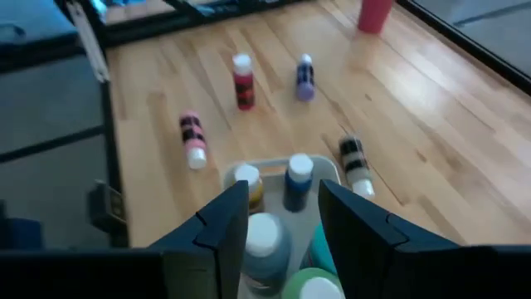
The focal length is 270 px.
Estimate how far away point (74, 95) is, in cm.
54.1
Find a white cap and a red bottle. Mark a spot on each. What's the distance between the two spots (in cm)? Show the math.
White cap: pixel (264, 229), depth ≈ 20.9 cm
Red bottle: pixel (241, 59), depth ≈ 42.1 cm
Offset across the image ≈ 20.3 cm
Depth offset = 42.1 − 20.9 = 21.2 cm
Distance = √(offset across the image² + depth offset²) = √(20.3² + 21.2²) = 29.4 cm
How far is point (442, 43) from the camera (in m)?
0.597
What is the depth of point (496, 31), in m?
1.962
